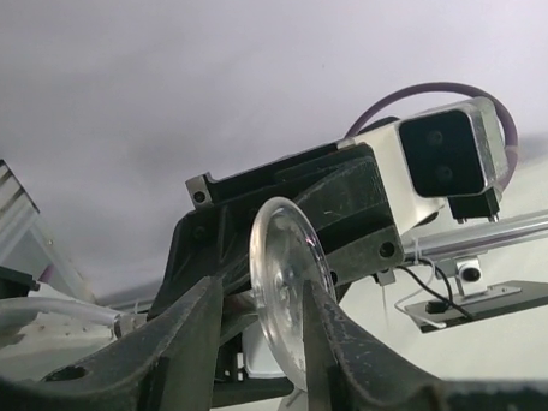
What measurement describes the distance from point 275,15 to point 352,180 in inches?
17.24

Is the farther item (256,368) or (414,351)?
(414,351)

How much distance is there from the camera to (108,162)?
678 mm

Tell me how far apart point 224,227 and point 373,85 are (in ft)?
1.638

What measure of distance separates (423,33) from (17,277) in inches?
21.94

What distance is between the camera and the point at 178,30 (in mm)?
589

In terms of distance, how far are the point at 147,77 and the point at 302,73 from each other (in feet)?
0.663

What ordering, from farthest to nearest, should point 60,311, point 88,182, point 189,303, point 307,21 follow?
point 88,182 → point 307,21 → point 60,311 → point 189,303

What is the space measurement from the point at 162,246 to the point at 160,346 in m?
0.695

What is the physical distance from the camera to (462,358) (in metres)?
1.094

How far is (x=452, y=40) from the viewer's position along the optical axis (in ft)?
2.082

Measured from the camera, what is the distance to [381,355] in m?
0.079

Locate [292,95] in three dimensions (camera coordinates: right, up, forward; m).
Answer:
(0.026, 0.149, 0.651)

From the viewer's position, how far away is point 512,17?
62.7 centimetres

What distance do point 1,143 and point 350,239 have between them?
60.9cm

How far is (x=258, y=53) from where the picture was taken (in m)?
0.614

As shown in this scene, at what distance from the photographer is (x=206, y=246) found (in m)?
0.226

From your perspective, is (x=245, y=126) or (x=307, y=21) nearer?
(x=307, y=21)

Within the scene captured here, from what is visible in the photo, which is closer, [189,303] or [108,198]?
[189,303]

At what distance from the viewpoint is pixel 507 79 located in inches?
26.73

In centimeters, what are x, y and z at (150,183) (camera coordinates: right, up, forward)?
(-18.2, 3.2, 70.1)

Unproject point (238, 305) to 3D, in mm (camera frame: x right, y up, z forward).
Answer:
(-13, -38, 177)

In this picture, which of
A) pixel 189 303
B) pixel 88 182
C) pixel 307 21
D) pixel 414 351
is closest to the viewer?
pixel 189 303
